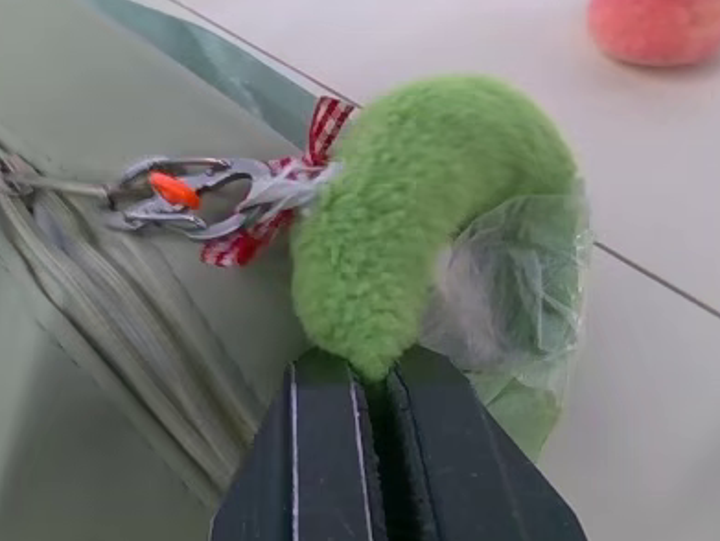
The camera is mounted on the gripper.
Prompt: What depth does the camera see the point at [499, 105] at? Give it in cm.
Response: 10.4

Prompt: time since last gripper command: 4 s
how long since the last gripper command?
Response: 4 s

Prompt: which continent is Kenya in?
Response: Kenya is in Africa.

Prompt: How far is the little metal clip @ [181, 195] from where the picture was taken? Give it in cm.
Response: 10.5

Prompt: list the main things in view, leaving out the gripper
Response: curved green plush, metal clip, checked ribbon, clear plastic, grey-green zippered item, pink fuzzy object

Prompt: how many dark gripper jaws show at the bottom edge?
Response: two

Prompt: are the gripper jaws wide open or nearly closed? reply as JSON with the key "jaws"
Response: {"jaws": "nearly closed"}

